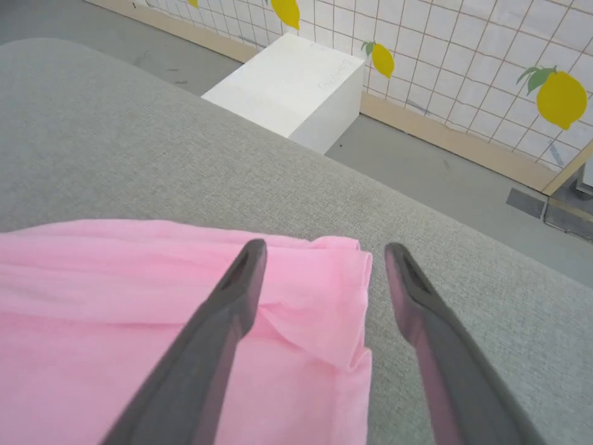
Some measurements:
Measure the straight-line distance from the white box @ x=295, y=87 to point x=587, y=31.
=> roughly 47.8 centimeters
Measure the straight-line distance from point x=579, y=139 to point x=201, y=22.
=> roughly 97.9 centimeters
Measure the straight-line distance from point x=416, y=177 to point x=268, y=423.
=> roughly 66.0 centimeters
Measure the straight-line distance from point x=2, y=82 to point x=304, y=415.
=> roughly 43.1 centimeters
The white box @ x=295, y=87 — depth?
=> roughly 62.5 centimeters
